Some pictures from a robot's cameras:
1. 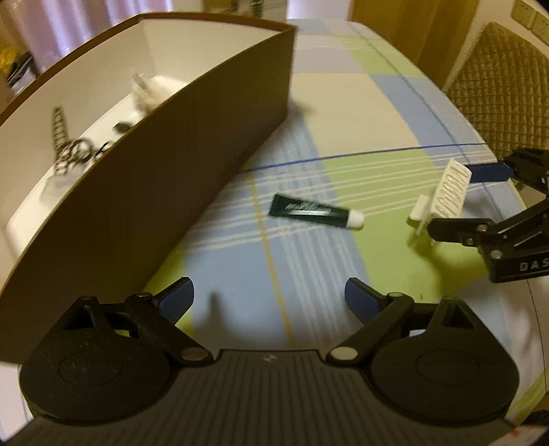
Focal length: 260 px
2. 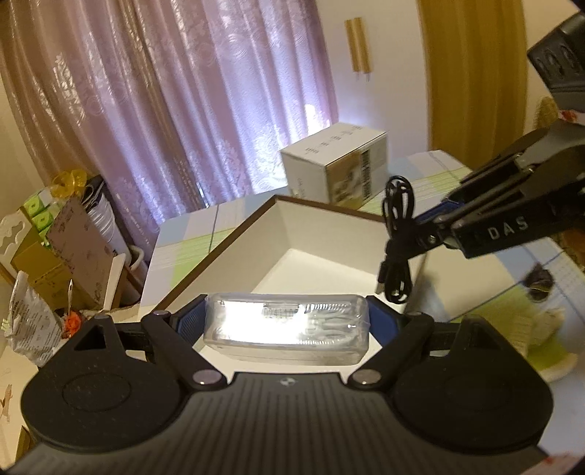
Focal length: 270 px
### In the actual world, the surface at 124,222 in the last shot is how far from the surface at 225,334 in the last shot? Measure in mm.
1666 millimetres.

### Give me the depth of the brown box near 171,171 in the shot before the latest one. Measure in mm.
155 millimetres.

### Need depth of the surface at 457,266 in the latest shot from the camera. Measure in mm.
381 millimetres.

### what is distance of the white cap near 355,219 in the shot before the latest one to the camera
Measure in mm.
209 millimetres.

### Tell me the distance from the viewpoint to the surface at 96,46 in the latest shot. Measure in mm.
846 millimetres.

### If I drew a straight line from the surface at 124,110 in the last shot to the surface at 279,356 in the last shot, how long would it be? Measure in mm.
1446 millimetres.

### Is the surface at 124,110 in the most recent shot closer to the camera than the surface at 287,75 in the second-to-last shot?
No.

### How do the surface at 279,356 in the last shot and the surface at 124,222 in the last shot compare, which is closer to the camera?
The surface at 279,356 in the last shot.

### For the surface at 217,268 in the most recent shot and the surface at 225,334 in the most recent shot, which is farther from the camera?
The surface at 217,268 in the most recent shot.

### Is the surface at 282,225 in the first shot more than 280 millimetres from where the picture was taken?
No.

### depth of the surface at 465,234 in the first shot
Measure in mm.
130 millimetres.

